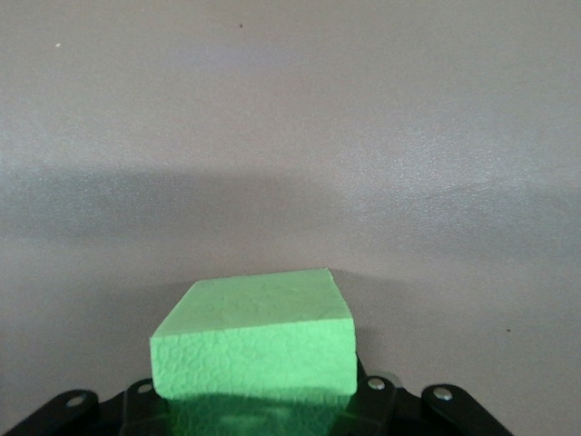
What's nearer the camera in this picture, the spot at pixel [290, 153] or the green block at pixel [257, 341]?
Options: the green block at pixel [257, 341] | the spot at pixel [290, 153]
the green block at pixel [257, 341]
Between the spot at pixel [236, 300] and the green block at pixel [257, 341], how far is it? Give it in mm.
28 mm
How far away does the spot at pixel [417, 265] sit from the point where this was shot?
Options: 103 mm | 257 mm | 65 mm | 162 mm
162 mm
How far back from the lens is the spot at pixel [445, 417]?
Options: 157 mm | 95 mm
95 mm
